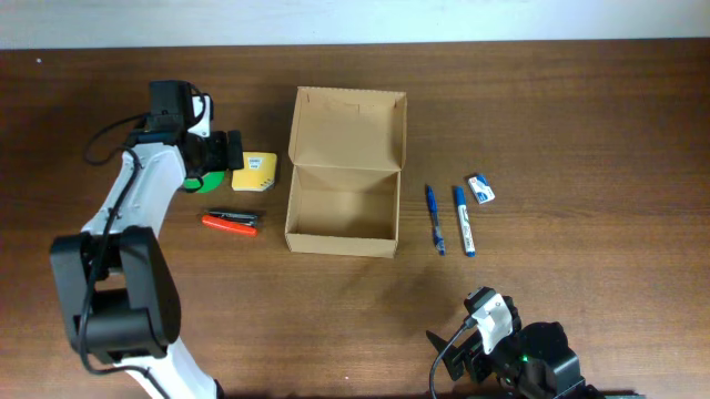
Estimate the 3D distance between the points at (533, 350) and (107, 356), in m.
0.473
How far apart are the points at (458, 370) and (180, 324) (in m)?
0.402
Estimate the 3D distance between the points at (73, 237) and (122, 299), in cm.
7.5
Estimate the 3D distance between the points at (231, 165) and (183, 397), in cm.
38.5
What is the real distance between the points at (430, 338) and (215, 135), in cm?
47.1
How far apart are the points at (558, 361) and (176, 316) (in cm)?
43.1
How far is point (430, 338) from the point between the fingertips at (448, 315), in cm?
5.7
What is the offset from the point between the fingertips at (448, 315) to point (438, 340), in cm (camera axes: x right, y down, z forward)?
-2.5, 2.5, -5.5
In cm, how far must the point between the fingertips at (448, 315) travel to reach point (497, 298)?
8.4
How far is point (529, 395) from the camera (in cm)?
66.3
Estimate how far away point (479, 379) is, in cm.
73.1
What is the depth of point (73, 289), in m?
0.475
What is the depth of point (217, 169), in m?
0.834
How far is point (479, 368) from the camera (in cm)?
72.0
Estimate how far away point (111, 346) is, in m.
0.491
